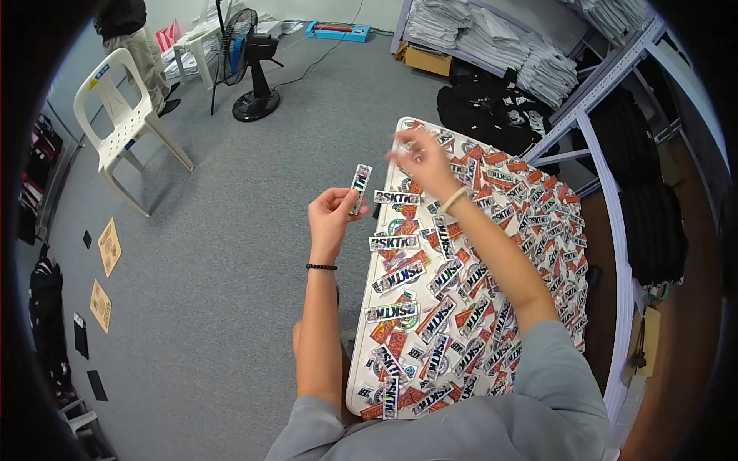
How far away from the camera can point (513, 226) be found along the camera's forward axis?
443 millimetres

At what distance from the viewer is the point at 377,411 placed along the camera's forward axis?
12.26 inches

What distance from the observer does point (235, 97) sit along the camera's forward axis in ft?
3.289

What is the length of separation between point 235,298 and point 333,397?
26.24 inches

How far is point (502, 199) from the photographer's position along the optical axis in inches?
17.96

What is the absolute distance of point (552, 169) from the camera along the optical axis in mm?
1084

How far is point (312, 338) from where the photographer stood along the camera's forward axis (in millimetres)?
317

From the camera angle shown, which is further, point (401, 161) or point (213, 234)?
point (213, 234)

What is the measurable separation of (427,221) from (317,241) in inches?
7.55

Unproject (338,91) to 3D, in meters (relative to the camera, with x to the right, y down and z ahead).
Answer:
(-0.213, -0.833, 1.099)

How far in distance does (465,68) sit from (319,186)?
143.0cm

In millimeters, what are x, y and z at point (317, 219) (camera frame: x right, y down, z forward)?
(-89, -34, 347)

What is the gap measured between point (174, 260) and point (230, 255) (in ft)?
0.980

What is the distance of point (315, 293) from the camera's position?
1.088 feet

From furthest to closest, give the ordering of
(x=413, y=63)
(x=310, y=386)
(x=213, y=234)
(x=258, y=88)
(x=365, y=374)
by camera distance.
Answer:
(x=413, y=63)
(x=258, y=88)
(x=213, y=234)
(x=365, y=374)
(x=310, y=386)

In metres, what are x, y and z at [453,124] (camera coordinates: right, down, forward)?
(0.385, -0.599, 1.046)

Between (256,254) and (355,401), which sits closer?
(355,401)

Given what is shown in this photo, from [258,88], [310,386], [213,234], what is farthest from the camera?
[258,88]

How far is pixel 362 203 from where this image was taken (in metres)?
0.386

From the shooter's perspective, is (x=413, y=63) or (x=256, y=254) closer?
(x=256, y=254)

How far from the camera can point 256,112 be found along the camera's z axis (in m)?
1.014

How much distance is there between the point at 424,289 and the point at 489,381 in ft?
0.755

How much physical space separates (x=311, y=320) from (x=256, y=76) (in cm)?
117.3
